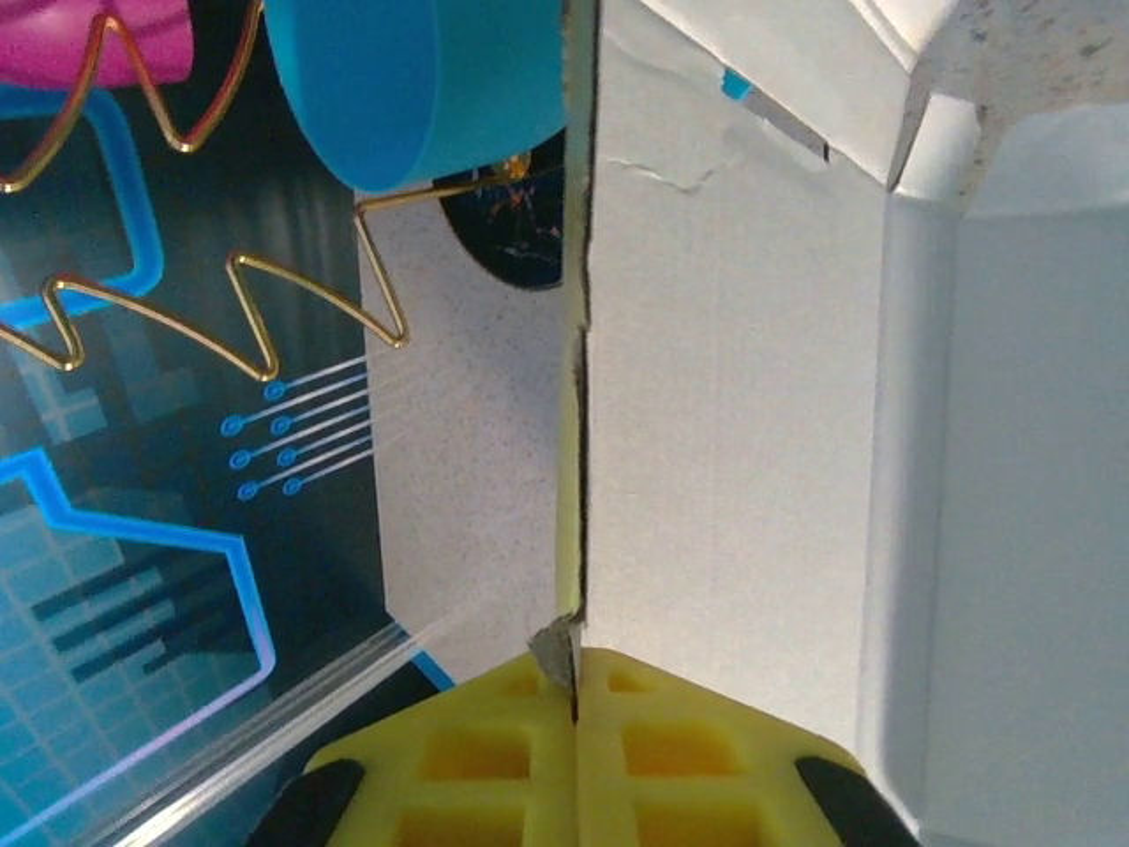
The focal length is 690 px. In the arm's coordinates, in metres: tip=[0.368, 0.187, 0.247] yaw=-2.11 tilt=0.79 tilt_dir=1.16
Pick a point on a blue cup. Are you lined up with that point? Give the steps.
Blue cup: pixel (406, 89)
Going straight down, the gripper lands at: (1032, 297)
Error right in the picture ≈ -0.124 m
Error up in the picture ≈ 0.062 m
Picture right, in the arm's axes = (cos(yaw), sin(yaw)) = (cos(-2.11), sin(-2.11)) = (-0.513, -0.858)
Picture up, in the arm's axes = (-sin(yaw), cos(yaw)) = (0.858, -0.513)
Move = error right * picture right + error up * picture up = -0.124 * (-0.513, -0.858) + 0.062 * (0.858, -0.513) = (0.117, 0.075) m
New position = tip + move = (0.368, 0.187) + (0.117, 0.075) = (0.485, 0.262) m
Distance to move = sqrt(0.117^2 + 0.075^2) = 0.139 m
Lined up (within 0.02 m)? 0.139 >= 0.02, so no
